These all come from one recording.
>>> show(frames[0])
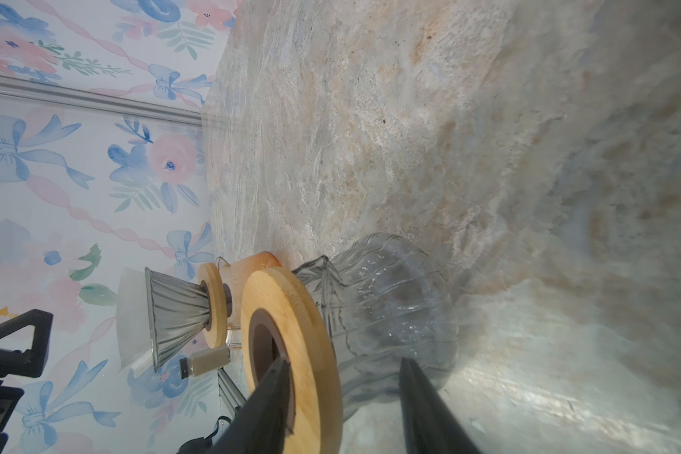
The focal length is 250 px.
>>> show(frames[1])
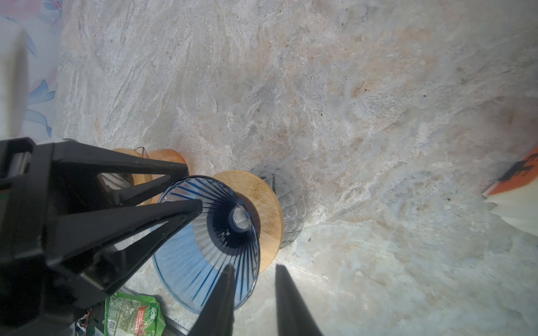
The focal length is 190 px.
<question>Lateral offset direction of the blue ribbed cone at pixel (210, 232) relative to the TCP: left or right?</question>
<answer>Left</answer>
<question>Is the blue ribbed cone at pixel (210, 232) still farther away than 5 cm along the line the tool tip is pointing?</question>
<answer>Yep</answer>
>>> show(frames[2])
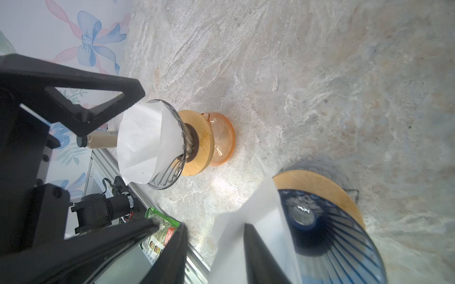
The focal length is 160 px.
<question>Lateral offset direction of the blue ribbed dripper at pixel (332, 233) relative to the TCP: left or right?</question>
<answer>Right</answer>
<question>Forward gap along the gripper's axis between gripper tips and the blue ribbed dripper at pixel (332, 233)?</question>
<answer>3.3 cm</answer>
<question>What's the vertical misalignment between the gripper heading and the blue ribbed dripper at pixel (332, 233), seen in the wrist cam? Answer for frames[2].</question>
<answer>5.1 cm down</answer>
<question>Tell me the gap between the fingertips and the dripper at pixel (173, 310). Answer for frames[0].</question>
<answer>25.4 cm</answer>
